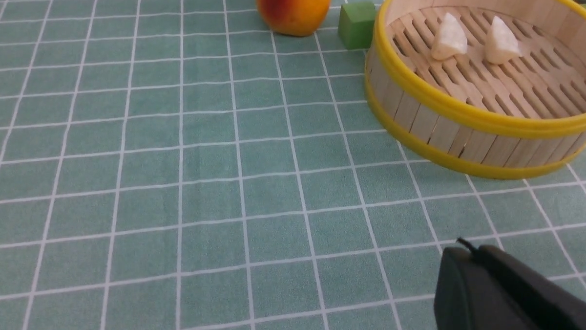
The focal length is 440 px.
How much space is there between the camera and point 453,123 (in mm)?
351

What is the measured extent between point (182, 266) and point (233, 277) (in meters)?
0.04

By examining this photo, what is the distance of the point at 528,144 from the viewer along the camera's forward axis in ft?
1.14

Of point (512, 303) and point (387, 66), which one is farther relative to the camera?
point (387, 66)

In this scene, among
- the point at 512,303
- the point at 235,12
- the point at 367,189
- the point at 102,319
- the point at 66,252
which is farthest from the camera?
the point at 235,12

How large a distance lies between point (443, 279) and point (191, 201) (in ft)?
0.89

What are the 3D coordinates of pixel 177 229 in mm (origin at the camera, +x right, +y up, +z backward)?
(-89, -49, -339)

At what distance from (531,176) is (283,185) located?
216 mm

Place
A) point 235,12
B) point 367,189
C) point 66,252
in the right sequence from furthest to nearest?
point 235,12 → point 367,189 → point 66,252

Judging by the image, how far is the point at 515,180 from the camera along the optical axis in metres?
0.38

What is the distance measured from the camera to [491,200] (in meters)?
0.37

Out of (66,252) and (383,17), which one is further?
(383,17)

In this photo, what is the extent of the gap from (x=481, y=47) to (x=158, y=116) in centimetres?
32.3

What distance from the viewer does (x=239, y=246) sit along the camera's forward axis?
331 millimetres

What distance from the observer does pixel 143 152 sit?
0.39 meters

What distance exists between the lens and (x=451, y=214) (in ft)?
1.17

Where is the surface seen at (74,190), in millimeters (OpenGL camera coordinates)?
(-176, -21, -360)

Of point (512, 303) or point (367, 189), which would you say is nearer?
point (512, 303)

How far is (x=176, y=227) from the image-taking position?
1.118ft

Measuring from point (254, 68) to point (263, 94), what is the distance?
1.59 inches

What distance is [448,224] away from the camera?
352mm

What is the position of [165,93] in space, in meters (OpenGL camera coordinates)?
(-0.124, 0.070, -0.434)

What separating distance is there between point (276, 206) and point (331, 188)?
0.05 meters
